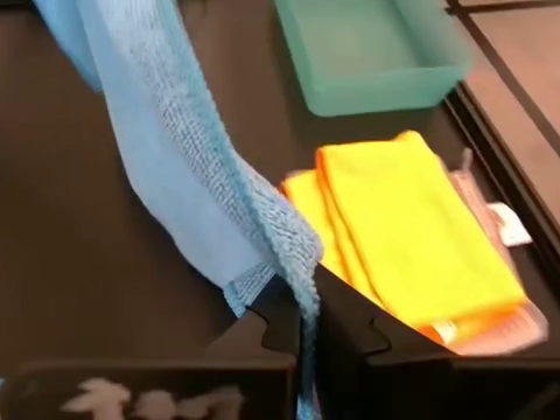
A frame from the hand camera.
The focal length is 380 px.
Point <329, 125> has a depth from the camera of 17.6 inches.
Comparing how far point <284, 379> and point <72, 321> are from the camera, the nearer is point <284, 379>.
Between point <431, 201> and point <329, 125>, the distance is 5.8 inches.
